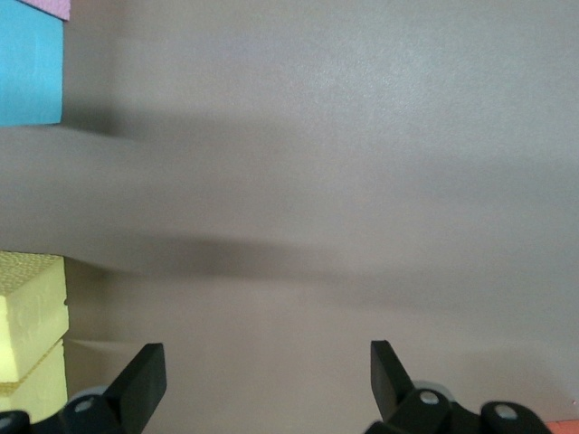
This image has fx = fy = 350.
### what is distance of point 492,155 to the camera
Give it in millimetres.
251mm

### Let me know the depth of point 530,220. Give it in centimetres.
26.8cm

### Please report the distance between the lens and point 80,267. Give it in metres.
0.258m

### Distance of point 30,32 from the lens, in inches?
7.2in

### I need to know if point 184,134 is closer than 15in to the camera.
yes

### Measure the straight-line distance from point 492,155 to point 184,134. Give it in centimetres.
21.8cm

